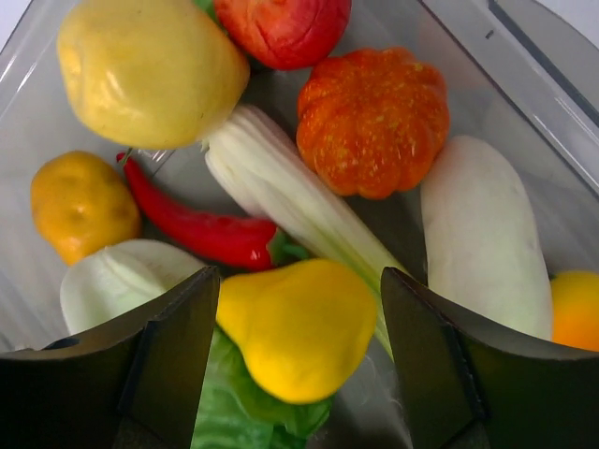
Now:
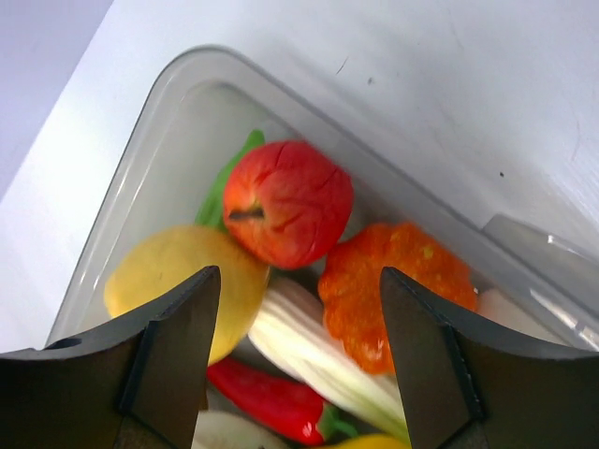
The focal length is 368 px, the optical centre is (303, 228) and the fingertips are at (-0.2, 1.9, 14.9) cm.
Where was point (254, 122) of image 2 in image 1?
out of view
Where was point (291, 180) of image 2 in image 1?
out of view
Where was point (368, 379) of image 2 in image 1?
[326, 204]
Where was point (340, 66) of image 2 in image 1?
out of view
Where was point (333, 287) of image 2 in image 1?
[317, 89]
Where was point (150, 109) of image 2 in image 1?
out of view
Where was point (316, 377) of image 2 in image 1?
[273, 200]
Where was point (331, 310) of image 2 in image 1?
[312, 110]
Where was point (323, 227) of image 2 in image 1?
[324, 14]
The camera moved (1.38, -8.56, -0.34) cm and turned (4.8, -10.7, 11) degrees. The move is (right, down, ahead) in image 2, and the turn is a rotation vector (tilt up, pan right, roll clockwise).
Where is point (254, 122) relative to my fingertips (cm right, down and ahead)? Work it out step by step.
Match in image 1: out of view, so can't triangulate
Depth ≈ 24.6 cm
Right of the camera = (x - centre x) × depth / focal length = (254 - 303) × 24.6 / 368 = -3.3 cm
Down from the camera = (y - centre y) × depth / focal length = (122 - 228) × 24.6 / 368 = -7.1 cm
From the fingertips = (right, down, depth) - fingertips = (-3.3, -7.1, 24.6) - (-0.2, 1.9, 14.9) = (-3.1, -9.0, 9.7) cm
Would the fingertips close on that exact spot? no
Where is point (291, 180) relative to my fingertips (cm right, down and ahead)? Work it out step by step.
Match in image 1: out of view, so can't triangulate
Depth ≈ 16.6 cm
Right of the camera = (x - centre x) × depth / focal length = (291 - 303) × 16.6 / 368 = -0.5 cm
Down from the camera = (y - centre y) × depth / focal length = (180 - 228) × 16.6 / 368 = -2.2 cm
From the fingertips = (right, down, depth) - fingertips = (-0.5, -2.2, 16.6) - (-0.2, 1.9, 14.9) = (-0.3, -4.1, 1.7) cm
Would the fingertips close on that exact spot? no
